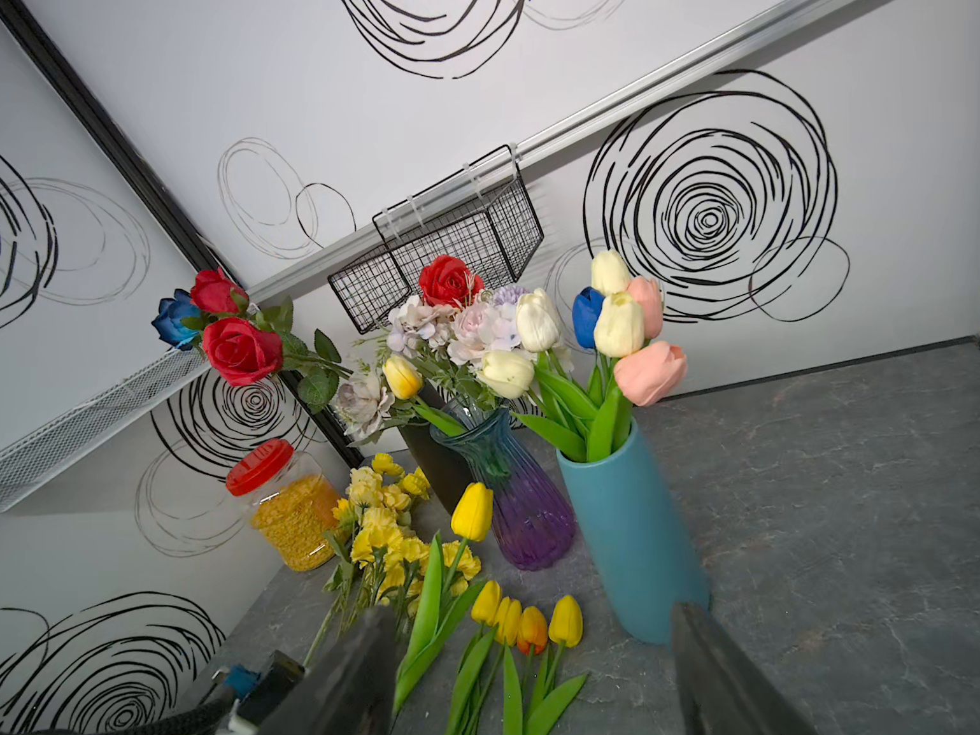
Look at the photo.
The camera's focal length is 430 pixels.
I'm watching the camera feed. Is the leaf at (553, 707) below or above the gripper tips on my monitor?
Below
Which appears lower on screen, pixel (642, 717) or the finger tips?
Pixel (642, 717)
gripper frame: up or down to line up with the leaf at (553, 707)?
down
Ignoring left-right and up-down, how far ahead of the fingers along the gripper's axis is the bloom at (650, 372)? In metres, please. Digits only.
0.18
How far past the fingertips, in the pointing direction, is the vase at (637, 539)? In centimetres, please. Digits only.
20
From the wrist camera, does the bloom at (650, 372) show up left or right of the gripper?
right
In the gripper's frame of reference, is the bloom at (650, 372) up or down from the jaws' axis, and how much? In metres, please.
down: 0.03
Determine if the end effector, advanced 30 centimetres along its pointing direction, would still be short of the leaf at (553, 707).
No
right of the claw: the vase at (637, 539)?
Yes
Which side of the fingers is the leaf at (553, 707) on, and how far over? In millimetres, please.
right: 17
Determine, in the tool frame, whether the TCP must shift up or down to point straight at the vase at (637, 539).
down
